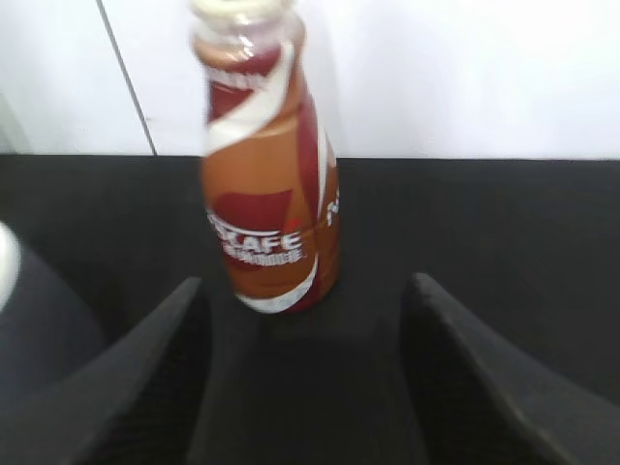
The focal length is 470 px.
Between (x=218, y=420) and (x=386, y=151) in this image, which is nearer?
(x=218, y=420)

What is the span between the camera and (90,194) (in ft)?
1.002

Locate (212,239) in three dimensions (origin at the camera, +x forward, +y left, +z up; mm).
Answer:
(266, 56, -14)

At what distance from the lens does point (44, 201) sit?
30.3 centimetres

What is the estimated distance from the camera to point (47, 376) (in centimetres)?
16.4

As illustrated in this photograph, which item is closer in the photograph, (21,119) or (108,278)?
(108,278)

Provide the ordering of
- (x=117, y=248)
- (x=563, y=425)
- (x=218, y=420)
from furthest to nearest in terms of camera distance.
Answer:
(x=117, y=248), (x=218, y=420), (x=563, y=425)

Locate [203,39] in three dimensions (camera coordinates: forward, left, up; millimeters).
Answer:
(156, 35, 57)

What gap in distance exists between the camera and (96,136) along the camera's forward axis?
34.7 cm

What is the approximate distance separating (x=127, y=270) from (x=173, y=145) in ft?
0.389

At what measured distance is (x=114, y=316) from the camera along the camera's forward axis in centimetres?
23.1

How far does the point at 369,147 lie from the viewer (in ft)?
1.077

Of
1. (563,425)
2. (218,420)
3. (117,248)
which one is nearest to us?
(563,425)

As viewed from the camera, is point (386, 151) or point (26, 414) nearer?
point (26, 414)

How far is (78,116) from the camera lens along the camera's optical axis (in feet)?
1.106

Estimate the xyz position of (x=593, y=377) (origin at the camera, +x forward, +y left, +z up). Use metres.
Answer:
(0.190, -0.111, -0.064)

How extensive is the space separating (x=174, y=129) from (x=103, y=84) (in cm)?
5.2

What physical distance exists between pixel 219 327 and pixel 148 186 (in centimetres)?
12.8

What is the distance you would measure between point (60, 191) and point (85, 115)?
60mm

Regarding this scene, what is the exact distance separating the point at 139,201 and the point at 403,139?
176mm

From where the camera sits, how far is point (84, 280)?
0.251 meters

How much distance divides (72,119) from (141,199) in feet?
0.312

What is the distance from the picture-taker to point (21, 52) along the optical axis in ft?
1.012
